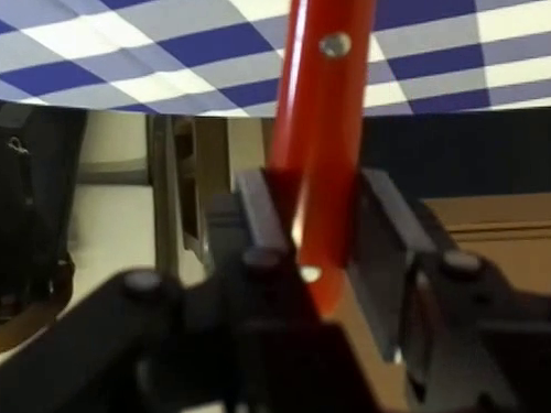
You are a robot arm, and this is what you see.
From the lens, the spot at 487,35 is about 0.37 m away.
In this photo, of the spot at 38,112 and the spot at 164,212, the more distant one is the spot at 164,212.
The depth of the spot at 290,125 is 0.16 m.
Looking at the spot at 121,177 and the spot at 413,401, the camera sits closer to the spot at 413,401.
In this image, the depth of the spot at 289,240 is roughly 0.14 m.
